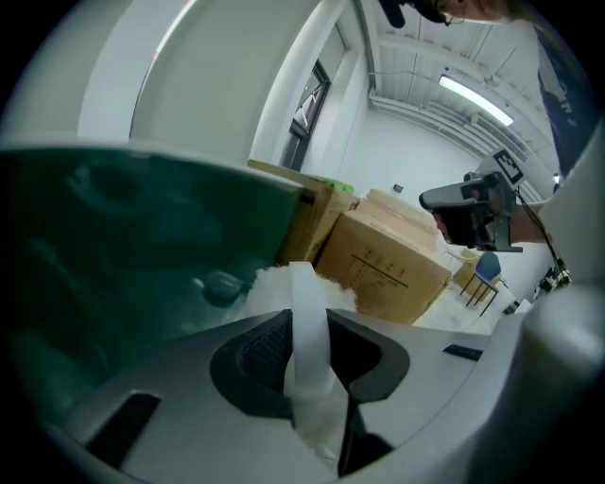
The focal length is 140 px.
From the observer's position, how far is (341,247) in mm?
631

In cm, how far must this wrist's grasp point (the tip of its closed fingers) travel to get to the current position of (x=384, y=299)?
61.1

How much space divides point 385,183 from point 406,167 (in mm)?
540

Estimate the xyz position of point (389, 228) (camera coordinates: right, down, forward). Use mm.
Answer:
(487, -79, 740)

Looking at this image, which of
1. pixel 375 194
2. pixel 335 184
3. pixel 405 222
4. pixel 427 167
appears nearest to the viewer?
pixel 335 184

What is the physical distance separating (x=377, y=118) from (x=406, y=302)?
3.37 m

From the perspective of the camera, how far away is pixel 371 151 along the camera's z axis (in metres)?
2.42

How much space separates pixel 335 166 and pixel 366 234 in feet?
6.13

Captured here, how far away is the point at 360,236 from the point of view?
578 mm

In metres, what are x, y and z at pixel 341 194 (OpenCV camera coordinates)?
(0.141, -0.182, 0.516)

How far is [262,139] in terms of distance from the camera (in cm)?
86.9

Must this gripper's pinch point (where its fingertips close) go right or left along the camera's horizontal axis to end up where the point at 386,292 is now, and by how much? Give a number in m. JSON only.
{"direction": "right", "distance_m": 0.350}

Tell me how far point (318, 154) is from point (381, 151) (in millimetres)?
1775

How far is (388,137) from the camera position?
2201mm

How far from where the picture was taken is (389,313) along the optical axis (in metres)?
0.56

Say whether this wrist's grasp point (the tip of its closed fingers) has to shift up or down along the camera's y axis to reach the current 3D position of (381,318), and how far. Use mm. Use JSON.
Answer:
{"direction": "down", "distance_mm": 314}

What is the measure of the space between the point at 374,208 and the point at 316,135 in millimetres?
1232

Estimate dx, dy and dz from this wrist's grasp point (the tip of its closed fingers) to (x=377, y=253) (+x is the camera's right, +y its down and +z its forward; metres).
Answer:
(0.295, -0.005, 0.441)

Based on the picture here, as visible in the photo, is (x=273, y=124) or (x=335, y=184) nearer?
(x=335, y=184)

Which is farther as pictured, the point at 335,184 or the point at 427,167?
the point at 427,167

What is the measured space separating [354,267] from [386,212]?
480mm

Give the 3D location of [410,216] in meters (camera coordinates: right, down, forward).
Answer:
(0.691, -0.170, 0.795)

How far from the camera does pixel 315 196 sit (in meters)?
0.48

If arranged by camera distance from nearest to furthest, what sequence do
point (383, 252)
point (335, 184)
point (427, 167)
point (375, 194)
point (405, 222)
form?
point (335, 184) → point (383, 252) → point (405, 222) → point (375, 194) → point (427, 167)

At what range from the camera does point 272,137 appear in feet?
2.76

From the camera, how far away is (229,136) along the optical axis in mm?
711

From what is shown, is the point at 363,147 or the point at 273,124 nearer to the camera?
the point at 273,124
